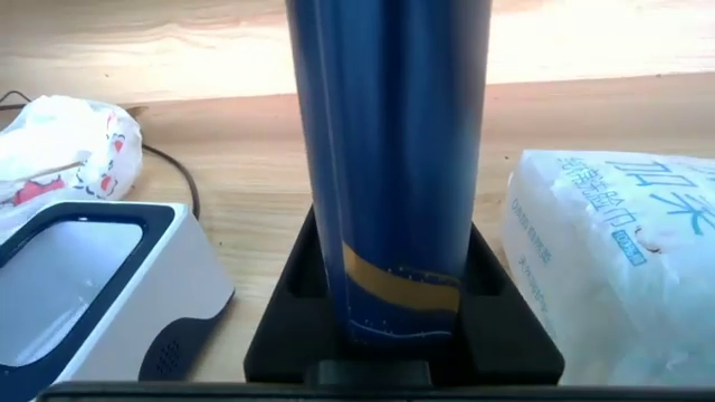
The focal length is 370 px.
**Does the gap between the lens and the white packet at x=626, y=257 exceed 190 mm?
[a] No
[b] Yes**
[a] No

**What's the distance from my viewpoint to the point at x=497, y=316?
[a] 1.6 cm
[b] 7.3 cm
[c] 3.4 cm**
[b] 7.3 cm

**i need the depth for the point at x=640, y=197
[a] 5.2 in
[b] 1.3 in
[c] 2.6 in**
[a] 5.2 in

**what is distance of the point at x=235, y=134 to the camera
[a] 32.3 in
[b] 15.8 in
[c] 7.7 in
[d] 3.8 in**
[b] 15.8 in

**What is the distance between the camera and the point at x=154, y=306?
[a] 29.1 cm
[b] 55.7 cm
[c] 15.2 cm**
[c] 15.2 cm

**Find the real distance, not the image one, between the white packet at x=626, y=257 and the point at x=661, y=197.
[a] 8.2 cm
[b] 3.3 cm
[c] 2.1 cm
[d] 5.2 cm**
[b] 3.3 cm

